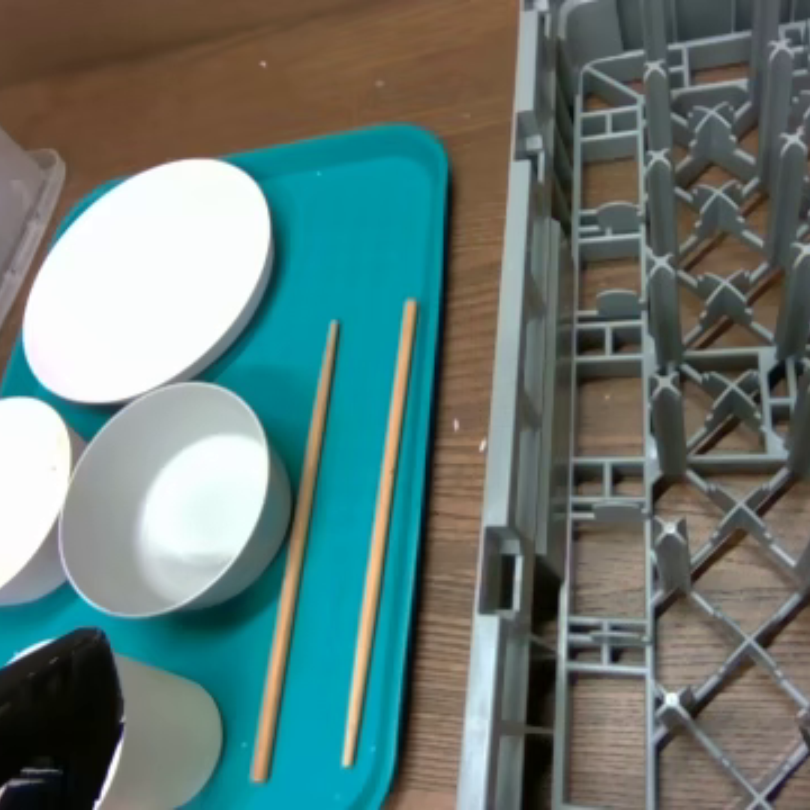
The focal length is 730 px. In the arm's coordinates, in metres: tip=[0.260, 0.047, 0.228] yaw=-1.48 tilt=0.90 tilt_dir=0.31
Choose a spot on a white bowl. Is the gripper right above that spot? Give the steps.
White bowl: pixel (178, 498)
Spot straight below the gripper: (620, 724)
Offset right in the picture ≈ -0.233 m
Offset up in the picture ≈ 0.118 m
Picture right, in the arm's axes = (cos(yaw), sin(yaw)) = (cos(-1.48), sin(-1.48)) = (0.091, -0.996)
Picture up, in the arm's axes = (-sin(yaw), cos(yaw)) = (0.996, 0.091)
Move = offset right * picture right + offset up * picture up = -0.233 * (0.091, -0.996) + 0.118 * (0.996, 0.091) = (0.096, 0.243) m
Target = tip + move = (0.260, 0.047) + (0.096, 0.243) = (0.356, 0.290) m
Length of the move = sqrt(0.096^2 + 0.243^2) = 0.261 m
Lined up (within 0.02 m)? 0.261 >= 0.02, so no
